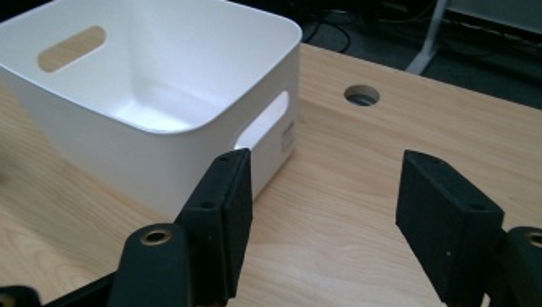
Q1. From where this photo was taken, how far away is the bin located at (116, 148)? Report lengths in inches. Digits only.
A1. 11.1

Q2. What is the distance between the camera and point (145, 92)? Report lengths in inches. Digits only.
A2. 19.1

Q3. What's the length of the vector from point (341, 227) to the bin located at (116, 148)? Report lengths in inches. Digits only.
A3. 8.4

